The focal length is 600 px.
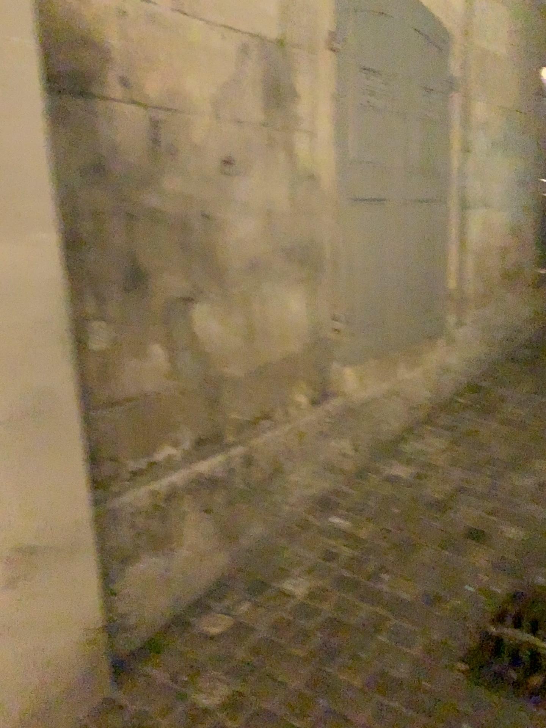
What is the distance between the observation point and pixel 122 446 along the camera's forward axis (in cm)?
198

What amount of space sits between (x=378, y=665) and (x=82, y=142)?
179cm

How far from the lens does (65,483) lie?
5.63 ft

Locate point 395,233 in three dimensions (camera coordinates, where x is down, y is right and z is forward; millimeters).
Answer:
(-667, 671, 3281)

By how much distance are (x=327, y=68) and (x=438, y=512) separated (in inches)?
77.8

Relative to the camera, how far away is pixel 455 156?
3.80 m

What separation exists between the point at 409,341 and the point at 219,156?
179cm

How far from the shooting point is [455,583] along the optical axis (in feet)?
7.16

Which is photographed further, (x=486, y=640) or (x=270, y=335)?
(x=270, y=335)

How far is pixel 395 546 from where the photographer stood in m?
2.40

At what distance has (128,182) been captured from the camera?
1.89m

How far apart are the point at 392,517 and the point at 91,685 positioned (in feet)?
4.38

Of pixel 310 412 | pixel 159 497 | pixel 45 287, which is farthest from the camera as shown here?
pixel 310 412

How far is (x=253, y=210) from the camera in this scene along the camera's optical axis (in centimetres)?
237

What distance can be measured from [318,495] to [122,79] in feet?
6.17

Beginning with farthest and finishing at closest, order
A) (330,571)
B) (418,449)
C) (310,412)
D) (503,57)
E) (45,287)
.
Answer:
(503,57), (418,449), (310,412), (330,571), (45,287)

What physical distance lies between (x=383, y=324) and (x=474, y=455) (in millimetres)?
824

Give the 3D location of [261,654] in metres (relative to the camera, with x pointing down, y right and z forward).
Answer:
(0.94, -0.03, 1.91)

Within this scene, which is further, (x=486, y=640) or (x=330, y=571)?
(x=330, y=571)

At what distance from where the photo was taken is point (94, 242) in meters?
1.82

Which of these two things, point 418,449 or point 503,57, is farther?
point 503,57

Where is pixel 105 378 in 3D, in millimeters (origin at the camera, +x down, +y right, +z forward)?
(70, -523, 1896)

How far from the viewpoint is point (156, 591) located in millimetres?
2129
